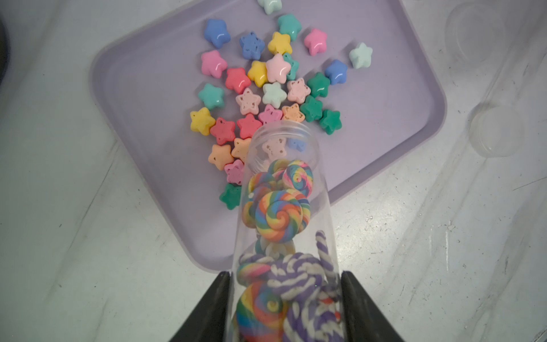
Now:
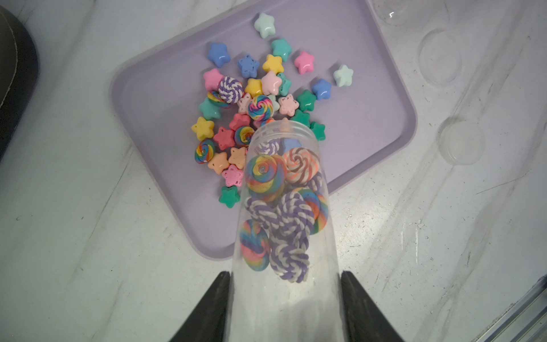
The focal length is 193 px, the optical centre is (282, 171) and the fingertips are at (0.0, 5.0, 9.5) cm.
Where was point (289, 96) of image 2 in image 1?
[300, 79]
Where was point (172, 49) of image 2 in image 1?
[163, 28]
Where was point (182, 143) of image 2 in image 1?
[177, 137]
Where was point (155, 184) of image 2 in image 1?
[145, 185]
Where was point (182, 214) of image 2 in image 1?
[176, 219]
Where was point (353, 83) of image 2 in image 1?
[372, 65]
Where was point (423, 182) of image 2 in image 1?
[453, 177]
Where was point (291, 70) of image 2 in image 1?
[300, 51]
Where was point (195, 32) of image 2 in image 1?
[190, 7]
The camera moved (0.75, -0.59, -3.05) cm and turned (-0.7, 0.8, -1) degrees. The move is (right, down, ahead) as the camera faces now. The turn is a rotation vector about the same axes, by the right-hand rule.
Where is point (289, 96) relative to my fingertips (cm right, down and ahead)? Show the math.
In image 1: (300, 79)
Lens distortion: small
Corrected for the turn = (300, 79) rotated by (0.7, -0.8, 1) degrees = (299, 77)
Disparity in y = 77 - 96 = -19 px
Pixels from centre = 77 - 171 = -94 px
Depth = (focal length * move down - pixels from centre * move ahead) / disparity = (193 * (-0.59) - (-94) * (-3.05)) / (-19) = (-113.87 - 286.7) / (-19) = -400.57 / (-19) = 21.1 cm
Right of the camera ~ 0.7 cm
Down from the camera ~ -7.8 cm
From the fingertips = (right, down, depth) - fingertips = (0.7, -7.8, 21.1) - (0.0, 5.0, 9.5) = (0.7, -12.8, 11.6) cm
Between the fingers? no
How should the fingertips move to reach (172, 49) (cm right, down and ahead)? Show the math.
In image 1: (163, 28)
Lens distortion: small
Corrected for the turn = (163, 28) rotated by (0.7, -0.8, 1) degrees = (161, 21)
Disparity in y = 21 - 49 = -28 px
Pixels from centre = 21 - 171 = -150 px
Depth = (focal length * move down - pixels from centre * move ahead) / disparity = (193 * (-0.59) - (-150) * (-3.05)) / (-28) = (-113.87 - 457.5) / (-28) = -571.37 / (-28) = 20.4 cm
Right of the camera ~ -11.8 cm
Down from the camera ~ -12.2 cm
From the fingertips = (right, down, depth) - fingertips = (-11.8, -12.2, 20.4) - (0.0, 5.0, 9.5) = (-11.8, -17.2, 10.9) cm
Between the fingers? no
